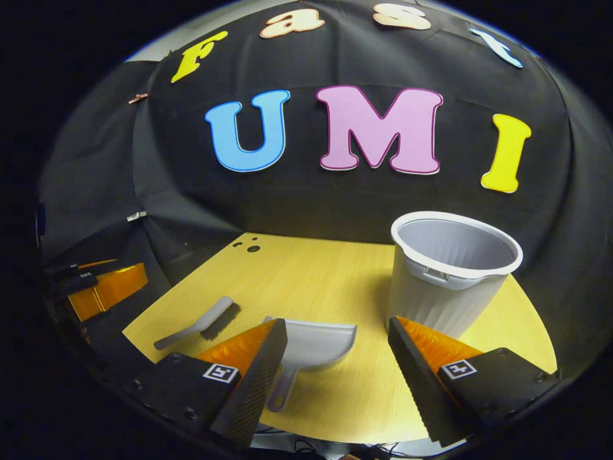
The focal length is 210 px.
> Can you tell if pixel (430, 367) is closer to the camera than pixel (229, 351)?
yes
> What's the depth of pixel (436, 358) in this frame? A rough figure will do. Spell it out.
seven centimetres
> the depth at pixel (400, 332)? A rough figure will do. Spell it out.
eleven centimetres
> How far is pixel (418, 371) from where the picture was taken? A rough figure will do. Spell it out.
seven centimetres
> please estimate depth for pixel (394, 328)
A rough figure will do. Spell it out.
twelve centimetres
> Is distance camera to pixel (252, 368) smaller than 17 centimetres?
yes
> What's the straight distance from pixel (252, 368) over to pixel (430, 367)? A rough figure will do. Spell it out.
nine centimetres
